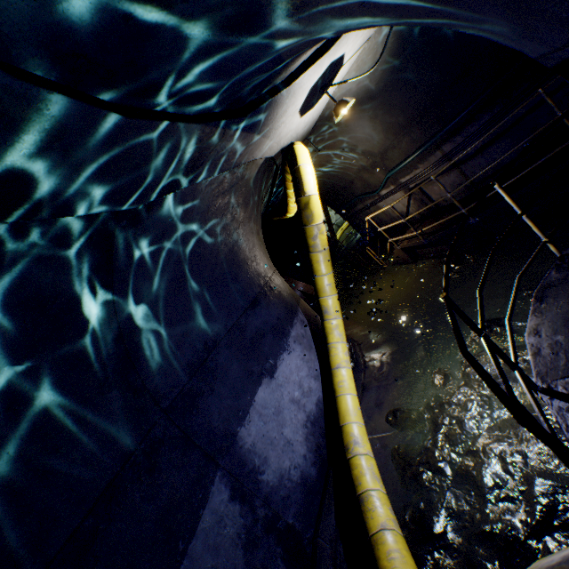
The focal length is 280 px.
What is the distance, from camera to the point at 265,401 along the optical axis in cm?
433

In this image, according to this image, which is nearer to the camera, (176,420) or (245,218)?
(176,420)

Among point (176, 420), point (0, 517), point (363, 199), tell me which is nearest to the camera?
point (0, 517)

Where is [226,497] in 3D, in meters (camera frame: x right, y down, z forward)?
(-0.66, 2.41, 3.22)

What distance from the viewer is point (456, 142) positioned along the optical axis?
6340 millimetres

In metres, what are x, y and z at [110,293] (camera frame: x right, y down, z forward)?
(-1.74, 0.09, 2.85)

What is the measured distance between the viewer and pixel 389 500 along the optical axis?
12.4 feet

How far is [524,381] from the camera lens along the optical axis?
2.41m

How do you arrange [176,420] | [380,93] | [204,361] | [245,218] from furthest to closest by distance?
[380,93], [245,218], [204,361], [176,420]

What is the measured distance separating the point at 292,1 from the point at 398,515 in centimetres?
499

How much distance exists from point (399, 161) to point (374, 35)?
3358 millimetres

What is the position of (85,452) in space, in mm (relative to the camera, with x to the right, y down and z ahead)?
(-1696, 1430, 2428)

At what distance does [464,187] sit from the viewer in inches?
273

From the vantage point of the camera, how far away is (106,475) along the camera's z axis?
250cm

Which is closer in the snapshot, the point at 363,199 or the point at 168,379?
the point at 168,379

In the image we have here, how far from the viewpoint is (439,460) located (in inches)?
142

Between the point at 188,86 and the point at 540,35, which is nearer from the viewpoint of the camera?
the point at 540,35

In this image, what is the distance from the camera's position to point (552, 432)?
2.01m

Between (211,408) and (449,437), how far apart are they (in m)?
3.13

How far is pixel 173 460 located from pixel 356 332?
580 centimetres

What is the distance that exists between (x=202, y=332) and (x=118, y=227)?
192cm

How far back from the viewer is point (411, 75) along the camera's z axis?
568cm

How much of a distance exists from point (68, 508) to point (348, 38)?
229 inches
